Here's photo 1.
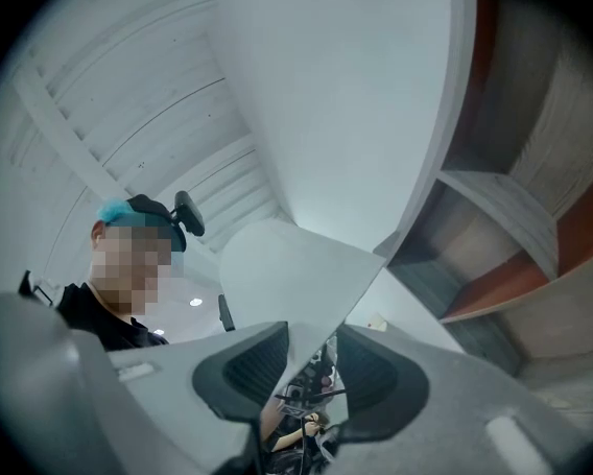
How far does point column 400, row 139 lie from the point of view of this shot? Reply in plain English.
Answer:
11.6 in, roughly.
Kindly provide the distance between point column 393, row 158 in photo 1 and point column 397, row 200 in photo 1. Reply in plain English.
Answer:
Roughly 5.2 in.
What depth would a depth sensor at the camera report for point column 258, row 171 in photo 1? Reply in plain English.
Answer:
Somewhere near 68.0 in.
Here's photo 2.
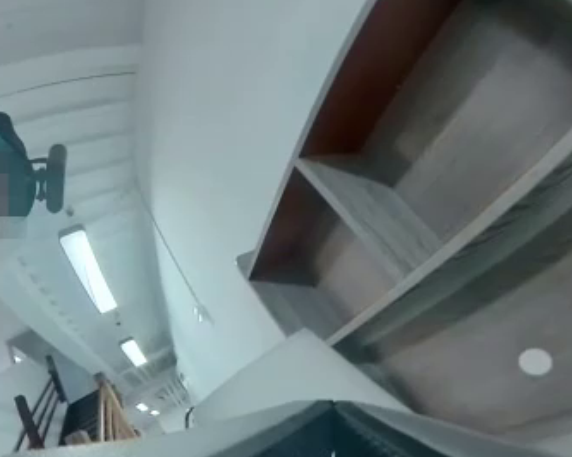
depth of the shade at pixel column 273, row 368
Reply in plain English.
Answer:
7.5 in, roughly.
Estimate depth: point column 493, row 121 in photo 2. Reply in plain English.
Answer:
Its depth is about 9.8 in.
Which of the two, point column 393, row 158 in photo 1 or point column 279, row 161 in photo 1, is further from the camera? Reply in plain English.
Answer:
That's point column 279, row 161 in photo 1.
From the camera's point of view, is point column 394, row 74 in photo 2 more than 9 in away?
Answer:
yes
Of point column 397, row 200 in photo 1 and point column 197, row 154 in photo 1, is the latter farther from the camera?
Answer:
yes
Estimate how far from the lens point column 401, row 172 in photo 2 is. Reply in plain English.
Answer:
The depth is 14.5 in.
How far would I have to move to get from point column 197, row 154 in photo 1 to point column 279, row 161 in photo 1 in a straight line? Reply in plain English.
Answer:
Approximately 30.5 in.
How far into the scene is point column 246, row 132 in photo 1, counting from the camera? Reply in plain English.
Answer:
Around 49.6 in.
